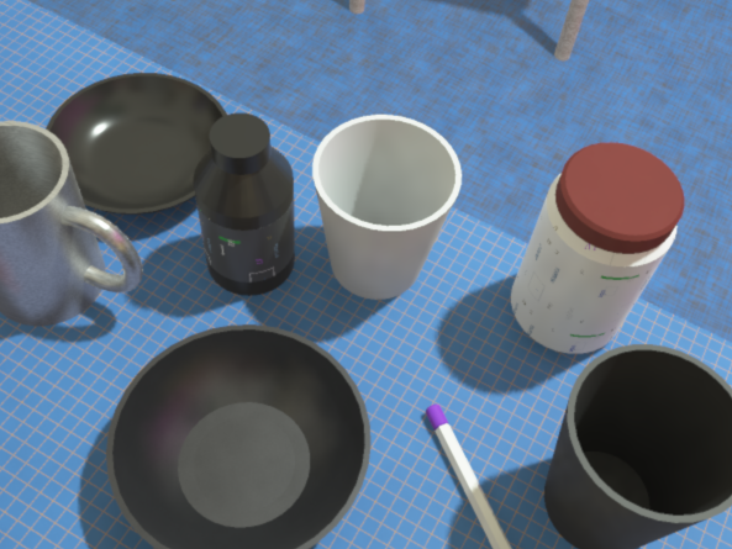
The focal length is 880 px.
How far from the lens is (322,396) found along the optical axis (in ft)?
1.523

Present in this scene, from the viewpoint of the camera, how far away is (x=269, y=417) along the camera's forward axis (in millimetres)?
472

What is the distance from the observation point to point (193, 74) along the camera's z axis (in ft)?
4.856

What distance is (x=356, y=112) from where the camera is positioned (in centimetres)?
145.6

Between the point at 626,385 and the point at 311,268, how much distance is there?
20.0 centimetres

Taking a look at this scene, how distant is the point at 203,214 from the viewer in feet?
1.531

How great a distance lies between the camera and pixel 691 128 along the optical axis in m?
1.484

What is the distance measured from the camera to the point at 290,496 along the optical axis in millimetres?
449

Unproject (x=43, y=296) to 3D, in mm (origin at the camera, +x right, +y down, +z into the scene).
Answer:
(-173, 12, 475)

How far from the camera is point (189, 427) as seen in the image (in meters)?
0.465

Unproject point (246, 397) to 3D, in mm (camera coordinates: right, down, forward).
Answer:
(-65, 67, 476)

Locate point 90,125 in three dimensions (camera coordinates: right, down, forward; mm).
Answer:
(-177, -96, 567)

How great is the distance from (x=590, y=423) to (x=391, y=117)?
195 mm

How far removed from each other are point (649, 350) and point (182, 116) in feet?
1.106

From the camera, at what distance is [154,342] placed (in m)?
0.497
